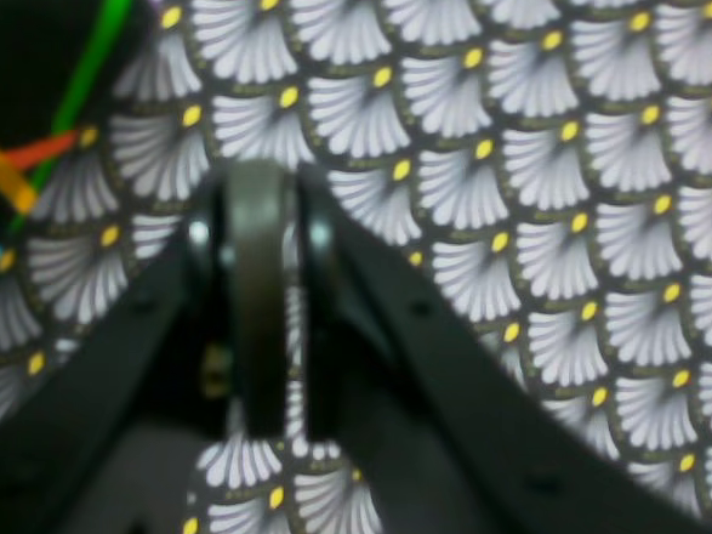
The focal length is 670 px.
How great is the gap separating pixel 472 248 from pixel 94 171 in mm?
111

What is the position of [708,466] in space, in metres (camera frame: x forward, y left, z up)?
(0.231, -0.114, -0.065)

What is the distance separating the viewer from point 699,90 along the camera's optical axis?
8.73 inches

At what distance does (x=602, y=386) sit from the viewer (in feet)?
0.720

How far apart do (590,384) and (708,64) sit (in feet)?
0.354

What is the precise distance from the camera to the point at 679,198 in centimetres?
22.3

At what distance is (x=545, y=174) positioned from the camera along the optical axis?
0.684 feet

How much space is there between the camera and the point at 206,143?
0.179 metres

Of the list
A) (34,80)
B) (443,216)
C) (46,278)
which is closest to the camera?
(34,80)

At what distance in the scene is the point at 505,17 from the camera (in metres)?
0.201

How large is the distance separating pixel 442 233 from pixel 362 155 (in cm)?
3.3

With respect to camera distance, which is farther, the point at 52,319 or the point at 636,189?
the point at 636,189

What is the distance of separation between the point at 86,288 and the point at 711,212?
19.5 cm

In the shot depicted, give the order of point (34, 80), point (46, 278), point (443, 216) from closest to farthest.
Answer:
point (34, 80)
point (46, 278)
point (443, 216)

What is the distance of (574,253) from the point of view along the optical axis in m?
0.214

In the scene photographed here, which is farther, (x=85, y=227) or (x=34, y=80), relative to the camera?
(x=85, y=227)

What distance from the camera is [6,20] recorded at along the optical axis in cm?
12.2

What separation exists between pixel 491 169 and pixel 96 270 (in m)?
0.118

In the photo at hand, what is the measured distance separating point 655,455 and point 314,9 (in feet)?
0.576

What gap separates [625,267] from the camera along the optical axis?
0.718ft

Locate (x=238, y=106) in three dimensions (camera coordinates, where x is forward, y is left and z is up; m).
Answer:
(0.181, 0.033, 0.045)

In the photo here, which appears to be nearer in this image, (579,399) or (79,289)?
(79,289)

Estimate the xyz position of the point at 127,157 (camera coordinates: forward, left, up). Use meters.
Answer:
(0.173, 0.062, 0.030)
